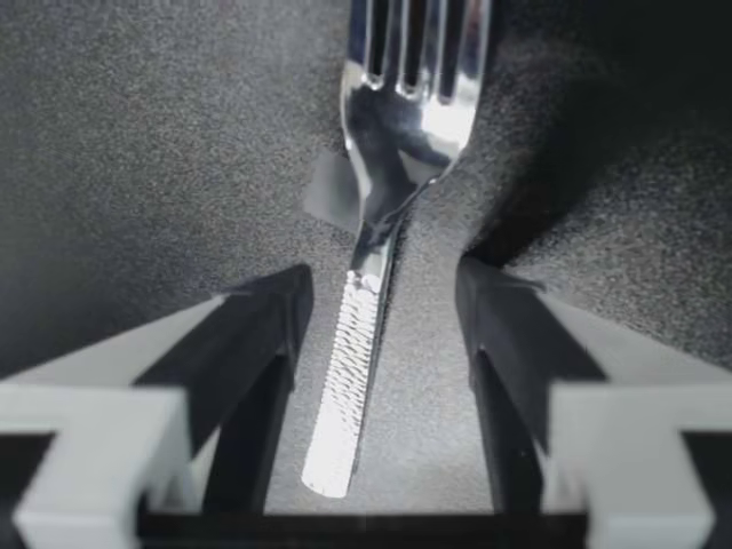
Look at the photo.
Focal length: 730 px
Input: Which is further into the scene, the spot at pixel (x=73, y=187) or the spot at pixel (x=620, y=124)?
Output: The spot at pixel (x=73, y=187).
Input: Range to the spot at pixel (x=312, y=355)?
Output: Around 18.6 cm.
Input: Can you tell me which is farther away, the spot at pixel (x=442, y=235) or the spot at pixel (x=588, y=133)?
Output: The spot at pixel (x=442, y=235).
